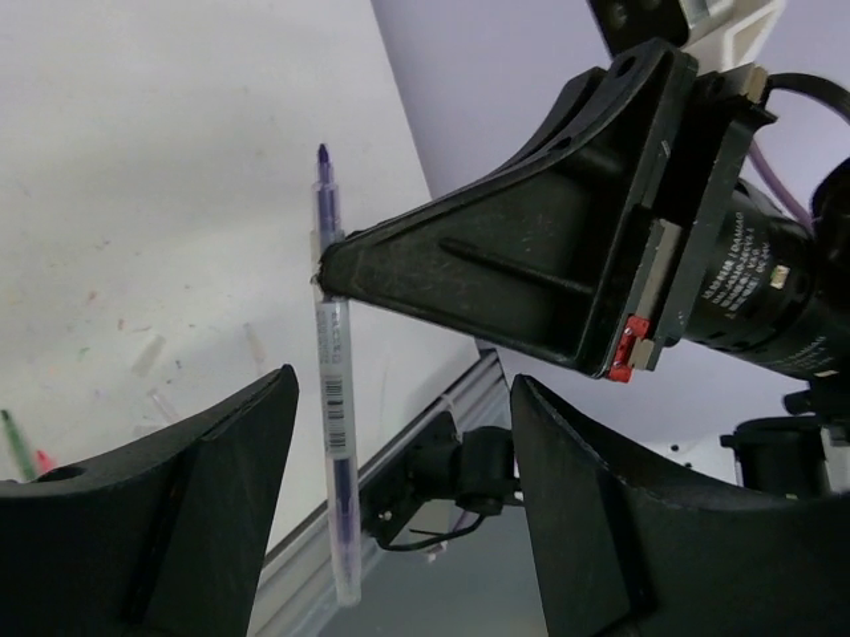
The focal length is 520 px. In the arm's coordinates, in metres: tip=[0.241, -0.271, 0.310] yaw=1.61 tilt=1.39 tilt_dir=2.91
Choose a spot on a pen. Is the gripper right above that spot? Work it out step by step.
Pen: at (334, 398)
Where the gripper would land: (355, 391)
Error right in the picture ≈ -0.006 m
Error up in the picture ≈ -0.003 m
Picture right, in the arm's axes = (cos(yaw), sin(yaw)) = (cos(1.61), sin(1.61)) = (-0.039, 0.999)
Picture up, in the arm's axes = (-sin(yaw), cos(yaw)) = (-0.999, -0.039)
Move = error right × picture right + error up × picture up = -0.006 × (-0.039, 0.999) + (-0.003) × (-0.999, -0.039) = (0.003, -0.006) m
New position = tip + move = (0.241, -0.271) + (0.003, -0.006) = (0.244, -0.277) m
Distance to move = √(0.003² + (-0.006)²) = 0.007 m
Lined up (within 0.02 m)? 0.007 < 0.02, so yes
